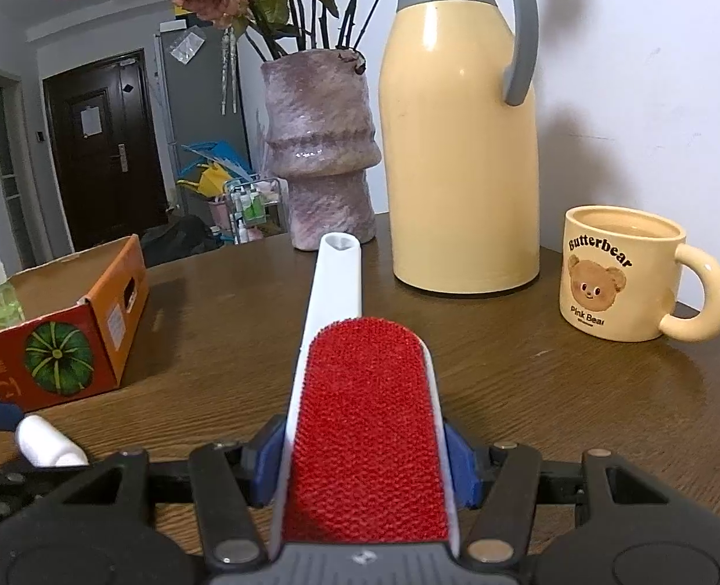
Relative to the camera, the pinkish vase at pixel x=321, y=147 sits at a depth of 18.1 in.
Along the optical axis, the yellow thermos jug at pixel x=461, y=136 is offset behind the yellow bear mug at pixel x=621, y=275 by 2.5 in.
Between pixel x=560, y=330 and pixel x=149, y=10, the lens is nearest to pixel x=560, y=330.
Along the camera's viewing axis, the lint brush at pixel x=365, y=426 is 4.6 in out.
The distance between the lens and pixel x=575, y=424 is 7.8 in.
